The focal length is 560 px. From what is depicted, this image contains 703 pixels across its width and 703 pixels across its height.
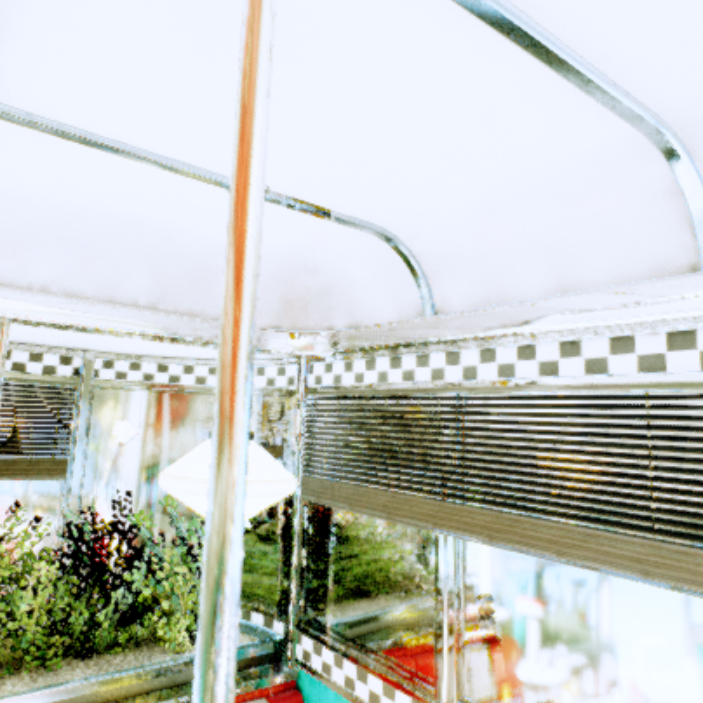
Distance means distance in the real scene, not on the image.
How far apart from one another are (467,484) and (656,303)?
947 millimetres

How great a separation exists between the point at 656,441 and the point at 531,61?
1150mm

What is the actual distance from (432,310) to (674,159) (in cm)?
102

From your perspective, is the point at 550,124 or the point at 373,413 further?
the point at 373,413

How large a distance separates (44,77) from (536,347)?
5.75ft

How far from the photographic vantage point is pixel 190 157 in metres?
1.62

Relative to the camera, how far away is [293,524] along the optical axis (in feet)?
9.90

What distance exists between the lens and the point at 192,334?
251 cm

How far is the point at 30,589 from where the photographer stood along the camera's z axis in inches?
96.0

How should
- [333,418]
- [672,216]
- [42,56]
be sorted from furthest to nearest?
[333,418]
[672,216]
[42,56]

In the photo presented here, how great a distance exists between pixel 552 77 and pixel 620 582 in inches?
58.8

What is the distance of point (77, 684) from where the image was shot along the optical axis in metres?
2.31

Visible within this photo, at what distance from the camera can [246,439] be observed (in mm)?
607

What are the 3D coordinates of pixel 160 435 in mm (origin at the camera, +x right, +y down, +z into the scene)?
(-1232, 534, 3467)

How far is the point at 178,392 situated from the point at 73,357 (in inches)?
26.4

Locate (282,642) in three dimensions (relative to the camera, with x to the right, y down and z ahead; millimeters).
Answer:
(-383, 1538, 2988)

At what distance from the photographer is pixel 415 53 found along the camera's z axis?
45.6 inches

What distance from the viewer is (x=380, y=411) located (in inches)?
104

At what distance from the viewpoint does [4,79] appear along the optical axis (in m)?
1.22

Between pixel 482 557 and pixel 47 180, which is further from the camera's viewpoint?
pixel 482 557

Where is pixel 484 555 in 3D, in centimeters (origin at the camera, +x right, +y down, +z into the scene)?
(49, 77, 222)

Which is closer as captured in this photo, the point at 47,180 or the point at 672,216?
the point at 672,216

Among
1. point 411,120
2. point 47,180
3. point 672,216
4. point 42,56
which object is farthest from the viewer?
point 47,180
